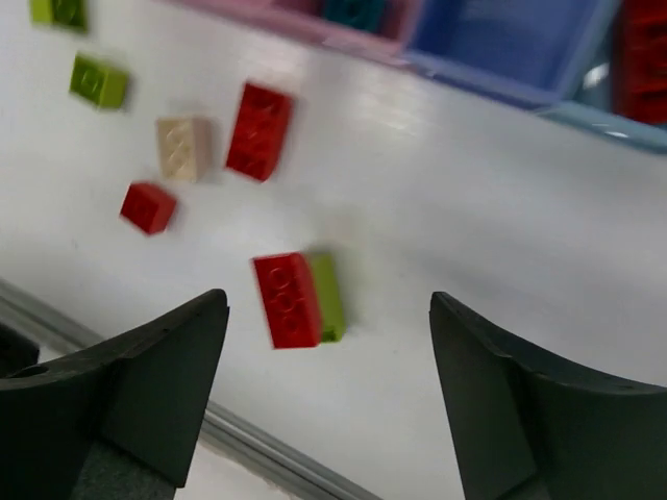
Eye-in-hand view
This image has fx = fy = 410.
left or right the blue bin at (519,52) = right
tool tip to the small yellow-green plastic brick at (98,82) along axis (centimetres) = 21.0
viewer distance to the blue bin at (519,52) (centimetres) = 23.7
TCP lateral offset to the small yellow-green plastic brick at (98,82) (centimetres; positive means right) = -18.1
